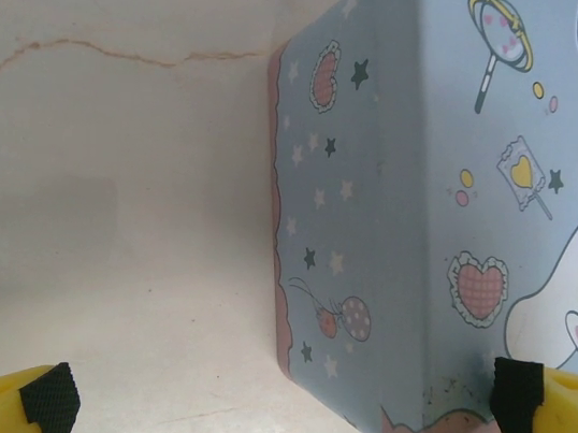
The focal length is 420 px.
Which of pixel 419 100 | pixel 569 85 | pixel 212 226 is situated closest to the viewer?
pixel 419 100

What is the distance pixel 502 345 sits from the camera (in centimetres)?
9.2

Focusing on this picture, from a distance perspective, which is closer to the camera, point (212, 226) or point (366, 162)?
point (366, 162)

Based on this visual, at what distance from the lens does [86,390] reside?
0.399 feet

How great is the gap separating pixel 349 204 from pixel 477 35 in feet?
0.15

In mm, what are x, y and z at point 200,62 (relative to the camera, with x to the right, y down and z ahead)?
(-29, -50, 137)

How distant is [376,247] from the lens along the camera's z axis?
9.5 centimetres

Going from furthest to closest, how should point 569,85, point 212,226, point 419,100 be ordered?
1. point 212,226
2. point 569,85
3. point 419,100

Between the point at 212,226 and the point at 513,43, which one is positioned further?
the point at 212,226

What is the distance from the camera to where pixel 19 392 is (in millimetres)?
75

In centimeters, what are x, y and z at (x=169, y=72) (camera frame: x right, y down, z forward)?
(-3.8, -4.5, 13.2)

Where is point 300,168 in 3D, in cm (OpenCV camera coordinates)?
(0.3, -1.5, 12.9)

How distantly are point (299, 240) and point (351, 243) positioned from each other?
0.03 meters

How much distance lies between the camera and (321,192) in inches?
4.63

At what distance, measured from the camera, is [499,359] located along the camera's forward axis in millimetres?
93

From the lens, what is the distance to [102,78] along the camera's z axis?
0.12 m

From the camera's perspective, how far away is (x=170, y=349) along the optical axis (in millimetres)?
133

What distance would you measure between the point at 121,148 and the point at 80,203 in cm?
2.0

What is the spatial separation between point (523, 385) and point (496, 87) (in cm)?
6.1

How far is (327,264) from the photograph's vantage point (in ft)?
0.39

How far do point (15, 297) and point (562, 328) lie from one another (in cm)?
14.3

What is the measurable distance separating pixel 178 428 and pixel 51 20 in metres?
0.13

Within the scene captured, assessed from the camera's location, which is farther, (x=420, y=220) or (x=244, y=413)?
(x=244, y=413)
